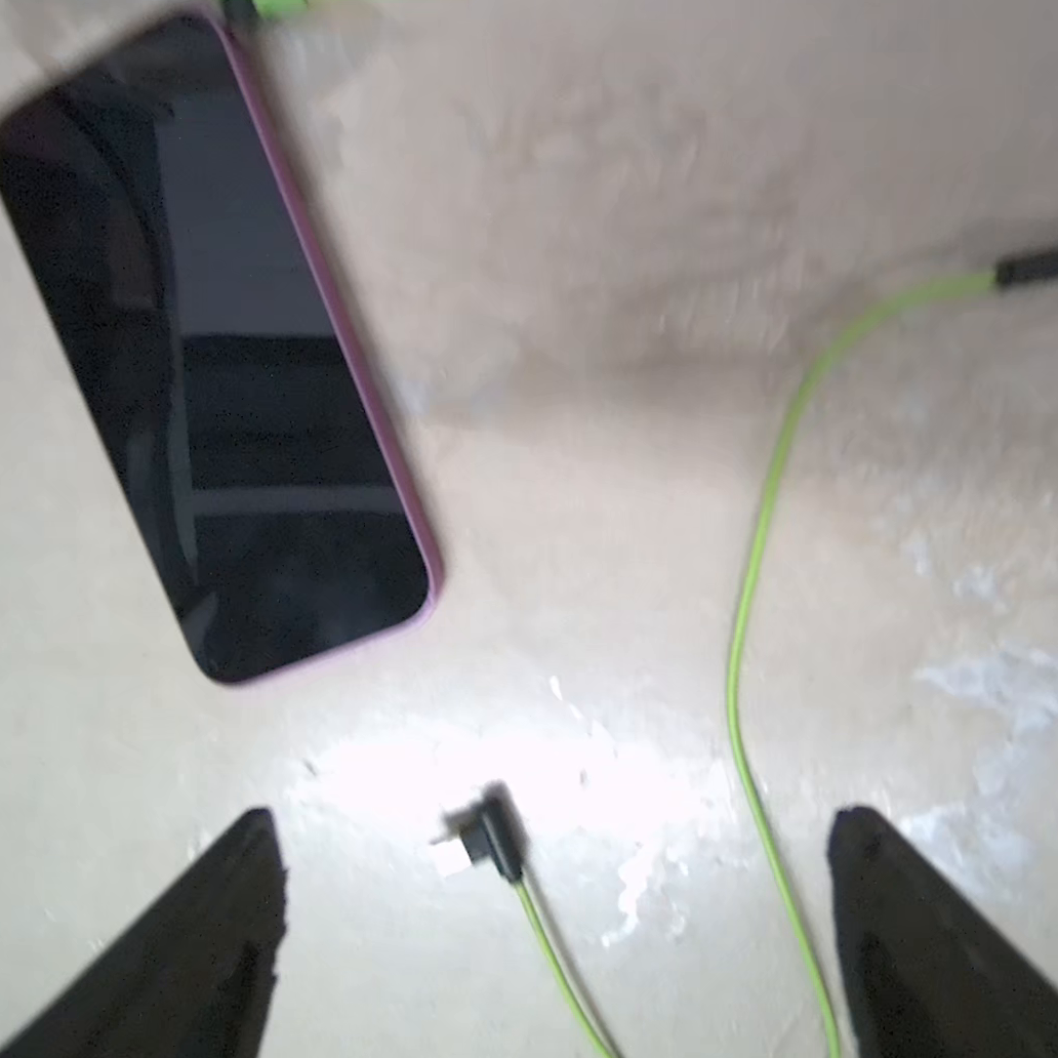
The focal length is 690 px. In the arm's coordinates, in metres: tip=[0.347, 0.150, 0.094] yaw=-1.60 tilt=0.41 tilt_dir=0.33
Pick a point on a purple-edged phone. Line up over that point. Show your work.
Purple-edged phone: at (141, 173)
Spot straight below the gripper: (610, 651)
Error right in the picture ≈ -0.115 m
Error up in the picture ≈ 0.111 m
Picture right, in the arm's axes = (cos(yaw), sin(yaw)) = (cos(-1.60), sin(-1.60)) = (-0.029, -1.000)
Picture up, in the arm's axes = (-sin(yaw), cos(yaw)) = (1.000, -0.029)
Move = error right × picture right + error up × picture up = -0.115 × (-0.029, -1.000) + 0.111 × (1.000, -0.029) = (0.114, 0.112) m
New position = tip + move = (0.347, 0.150) + (0.114, 0.112) = (0.461, 0.262) m
Distance to move = √(0.114² + 0.112²) = 0.160 m
Lined up before the move (within 0.02 m)? 0.160 ≥ 0.02, so no
